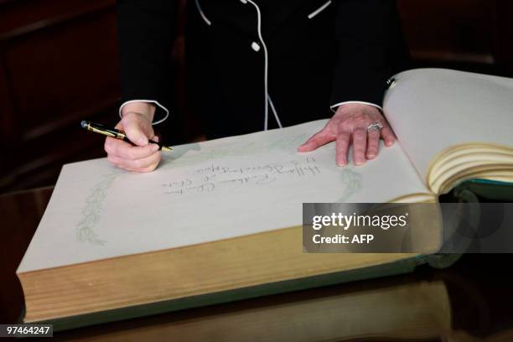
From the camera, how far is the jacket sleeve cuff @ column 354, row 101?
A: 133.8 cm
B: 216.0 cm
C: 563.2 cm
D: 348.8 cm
A: 133.8 cm
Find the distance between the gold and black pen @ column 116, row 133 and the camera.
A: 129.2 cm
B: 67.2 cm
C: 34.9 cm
A: 129.2 cm
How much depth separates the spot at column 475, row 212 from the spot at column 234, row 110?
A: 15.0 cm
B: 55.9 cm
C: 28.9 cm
B: 55.9 cm
